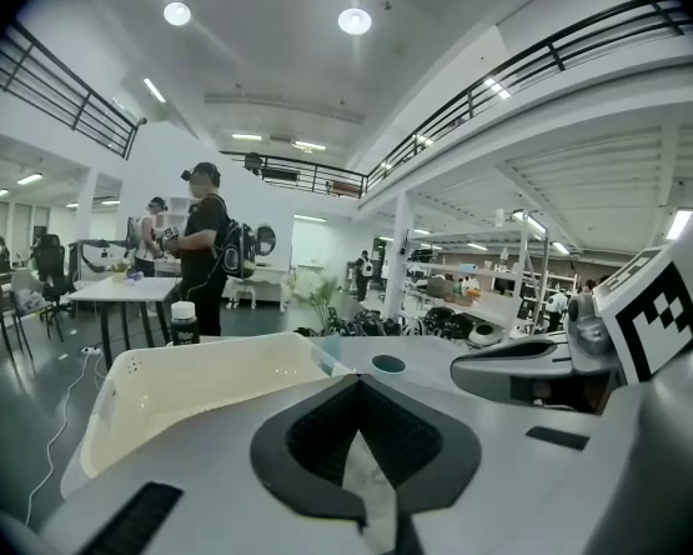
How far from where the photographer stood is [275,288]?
3318 mm

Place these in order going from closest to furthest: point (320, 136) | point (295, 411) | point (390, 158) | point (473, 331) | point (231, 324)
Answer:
point (295, 411) < point (473, 331) < point (231, 324) < point (390, 158) < point (320, 136)

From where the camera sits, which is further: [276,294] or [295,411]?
[276,294]

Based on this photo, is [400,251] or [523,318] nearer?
[523,318]

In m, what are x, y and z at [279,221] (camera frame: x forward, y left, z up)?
(3.381, 1.263, 1.043)

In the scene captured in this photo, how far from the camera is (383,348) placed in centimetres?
71.3

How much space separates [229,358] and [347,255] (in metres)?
5.45

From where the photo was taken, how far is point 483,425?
46mm

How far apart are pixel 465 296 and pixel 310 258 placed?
4.34 metres

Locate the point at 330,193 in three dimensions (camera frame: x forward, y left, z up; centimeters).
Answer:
(493.0, 45.4, 230.8)

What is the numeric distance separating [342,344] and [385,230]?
5443 millimetres

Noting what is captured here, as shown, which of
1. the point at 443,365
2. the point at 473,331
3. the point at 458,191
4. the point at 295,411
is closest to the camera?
the point at 295,411

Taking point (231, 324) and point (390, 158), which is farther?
point (390, 158)

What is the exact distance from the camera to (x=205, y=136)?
12.787 feet

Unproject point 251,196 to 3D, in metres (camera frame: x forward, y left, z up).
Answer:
(3.133, 1.736, 1.476)

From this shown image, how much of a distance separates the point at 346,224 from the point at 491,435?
5785mm

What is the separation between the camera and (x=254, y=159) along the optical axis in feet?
13.79

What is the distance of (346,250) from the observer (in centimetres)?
569.6

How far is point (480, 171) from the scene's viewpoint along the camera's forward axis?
1.85 meters

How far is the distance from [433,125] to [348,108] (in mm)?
2845

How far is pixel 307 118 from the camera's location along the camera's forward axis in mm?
4349

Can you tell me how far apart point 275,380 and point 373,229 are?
5689 millimetres

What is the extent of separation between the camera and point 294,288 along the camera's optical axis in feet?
1.57
